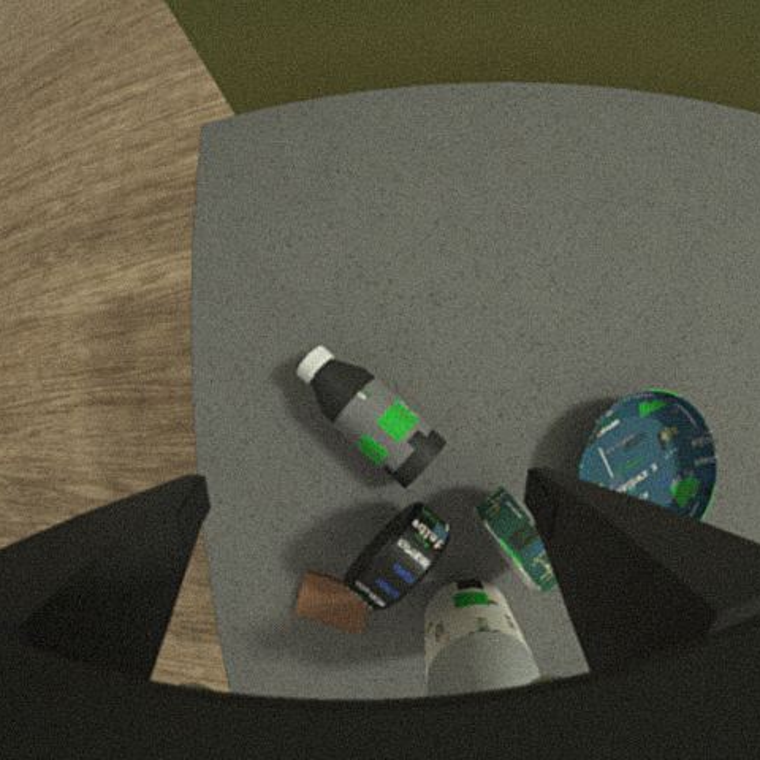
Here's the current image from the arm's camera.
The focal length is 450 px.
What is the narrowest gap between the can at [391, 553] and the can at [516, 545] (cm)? 2cm.
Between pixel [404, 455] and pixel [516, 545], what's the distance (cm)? 10cm.
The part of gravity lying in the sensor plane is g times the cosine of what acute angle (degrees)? 83°.
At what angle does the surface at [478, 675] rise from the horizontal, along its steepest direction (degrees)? 60°.
